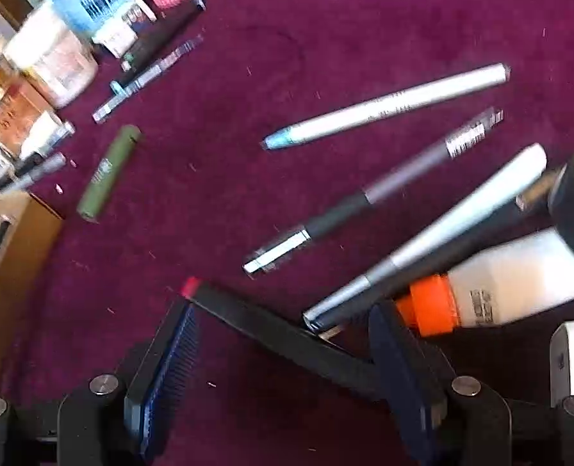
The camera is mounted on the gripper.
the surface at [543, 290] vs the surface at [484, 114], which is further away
Of the surface at [543, 290] and the surface at [484, 114], the more remote from the camera is the surface at [484, 114].
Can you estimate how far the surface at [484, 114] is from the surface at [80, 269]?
The straight-line distance between the surface at [80, 269] and the surface at [484, 114] is 26.5 centimeters.
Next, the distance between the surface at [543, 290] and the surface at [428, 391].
The surface at [543, 290] and the surface at [428, 391] are 7.0 centimeters apart.
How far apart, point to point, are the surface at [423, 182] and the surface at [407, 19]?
The vector from the surface at [423, 182] to the surface at [407, 19] has a length of 14.8 centimeters.
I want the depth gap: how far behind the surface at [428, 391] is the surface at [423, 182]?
From the camera, the surface at [423, 182] is more distant than the surface at [428, 391] by 10.2 centimeters.
